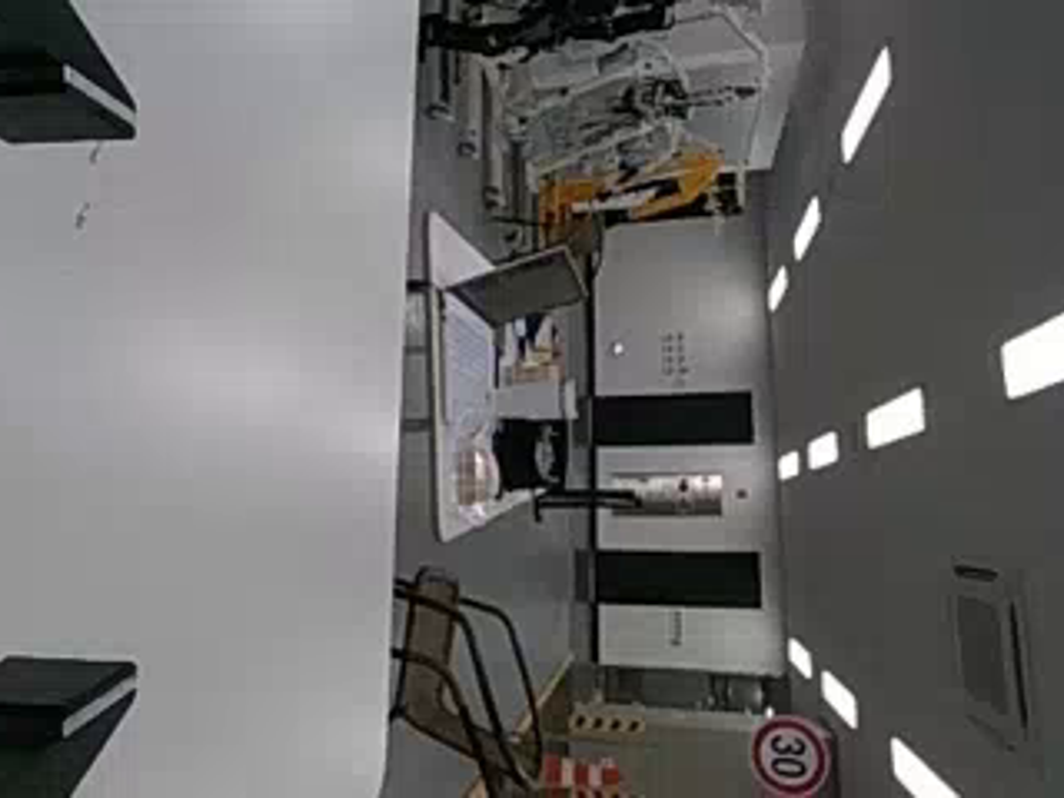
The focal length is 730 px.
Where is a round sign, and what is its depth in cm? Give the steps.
Location: (793, 756)
Endpoints: (753, 756), (829, 756)
Size in the image = 829 - 753 = 76 px
Actual size ~ 44.9 cm
Distance from the camera = focal length * actual size / size in the image = 730 * 44.9 / 76 = 431.3 cm
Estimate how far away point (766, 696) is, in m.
9.938
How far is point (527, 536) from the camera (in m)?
7.067
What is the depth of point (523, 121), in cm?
518.8
